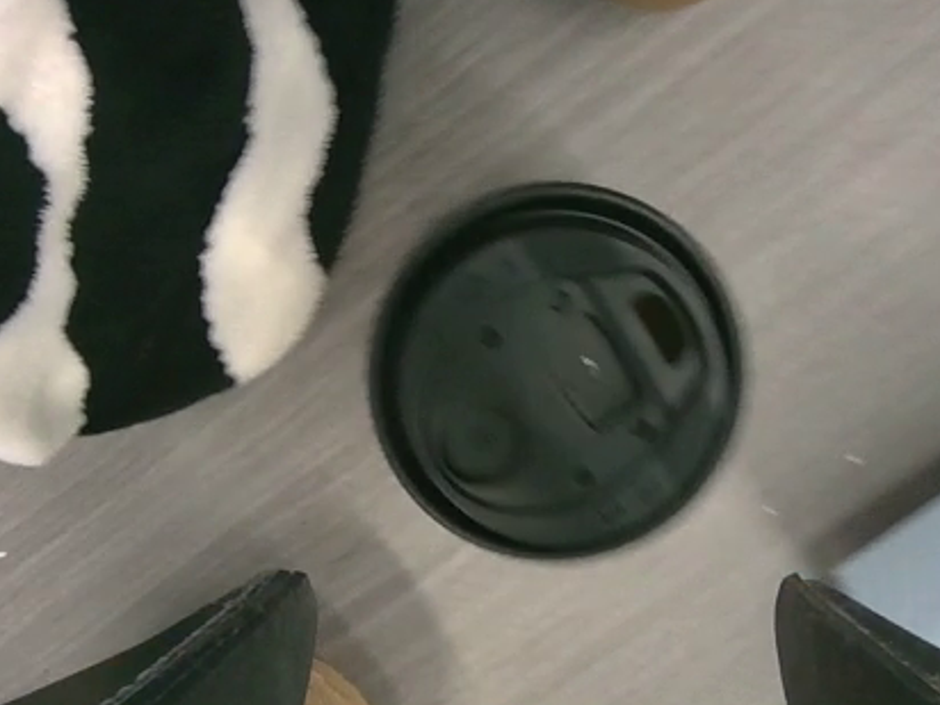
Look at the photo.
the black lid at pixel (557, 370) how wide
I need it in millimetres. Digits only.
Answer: 82
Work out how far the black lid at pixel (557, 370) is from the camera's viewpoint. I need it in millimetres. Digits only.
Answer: 198
